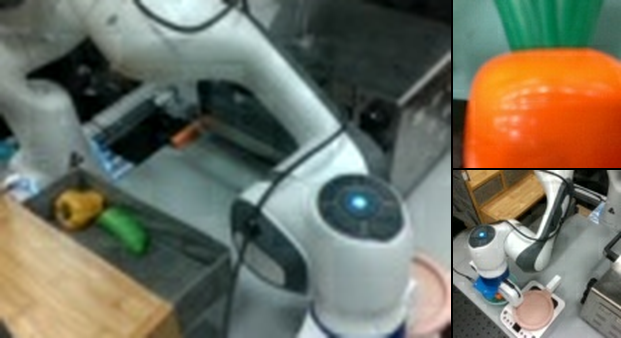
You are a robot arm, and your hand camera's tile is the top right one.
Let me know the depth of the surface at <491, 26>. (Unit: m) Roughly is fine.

Roughly 0.21 m.

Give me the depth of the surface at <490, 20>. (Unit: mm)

Close to 206 mm.

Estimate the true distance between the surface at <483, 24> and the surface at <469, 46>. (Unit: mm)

I'd say 26 mm.

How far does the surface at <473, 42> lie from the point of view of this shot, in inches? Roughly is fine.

8 in from the camera.

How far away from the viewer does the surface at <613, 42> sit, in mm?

It's 211 mm away.

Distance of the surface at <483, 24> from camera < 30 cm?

yes

